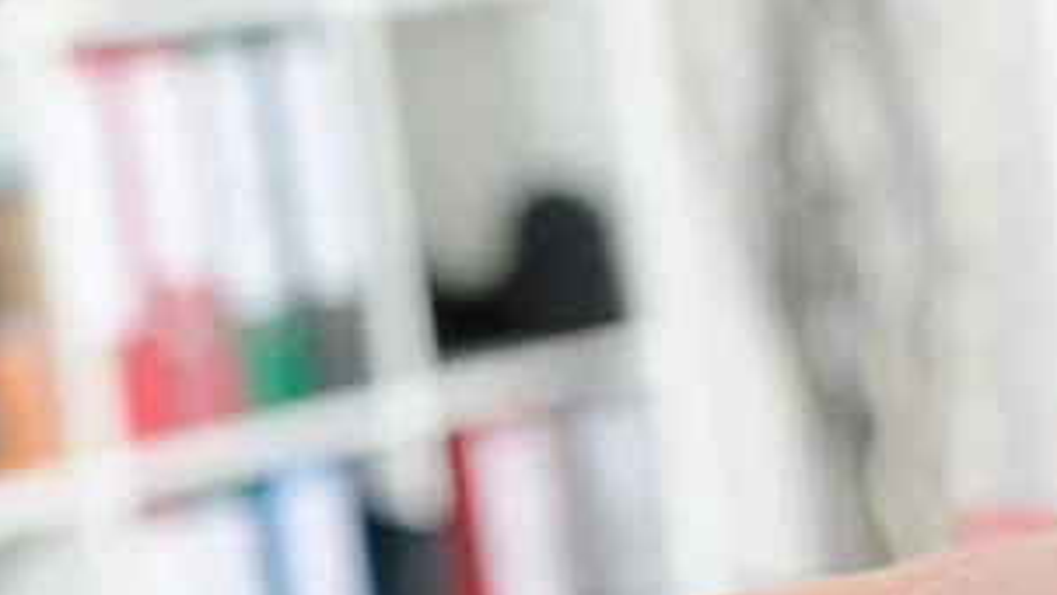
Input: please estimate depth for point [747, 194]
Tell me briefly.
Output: Somewhere near 8.5 ft.
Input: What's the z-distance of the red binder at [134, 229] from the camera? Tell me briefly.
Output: 7.9 ft.
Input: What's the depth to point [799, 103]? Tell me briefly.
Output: 8.3 ft or so.
